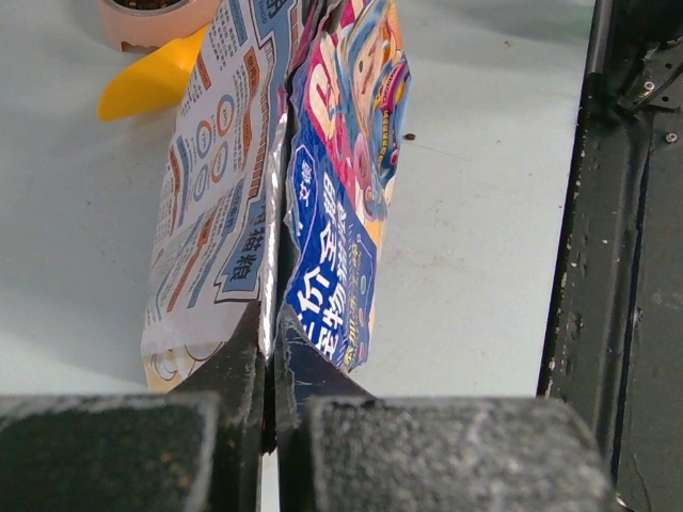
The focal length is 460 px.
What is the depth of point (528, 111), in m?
0.469
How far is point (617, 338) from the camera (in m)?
0.395
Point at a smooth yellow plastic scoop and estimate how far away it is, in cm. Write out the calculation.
Location: (145, 90)
Edge pixels: (144, 58), (172, 104)
Apparent size = sqrt((172 - 144)^2 + (104 - 58)^2) = 54 px
Actual size: about 5.1 cm
Depth = focal length * actual size / apparent size = 460 * 5.1 / 54 = 43.4 cm
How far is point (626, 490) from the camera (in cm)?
36.3
